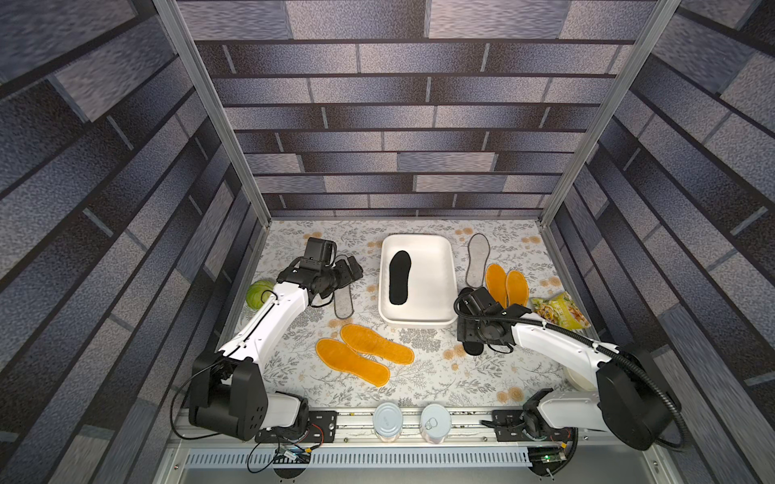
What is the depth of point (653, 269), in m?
0.76
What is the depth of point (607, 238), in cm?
91.9
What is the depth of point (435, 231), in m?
1.20
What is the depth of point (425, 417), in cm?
72.5
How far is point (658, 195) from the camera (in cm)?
73.8
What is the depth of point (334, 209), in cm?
123.8
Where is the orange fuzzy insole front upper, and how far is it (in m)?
(359, 339), 0.901 m
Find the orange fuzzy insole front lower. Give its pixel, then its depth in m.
(334, 354), 0.872 m
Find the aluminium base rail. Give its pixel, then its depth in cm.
(508, 442), 73.6 cm
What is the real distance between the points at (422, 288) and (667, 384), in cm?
65.1
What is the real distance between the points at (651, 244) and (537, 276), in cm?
35.0
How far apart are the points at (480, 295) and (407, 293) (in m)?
0.32
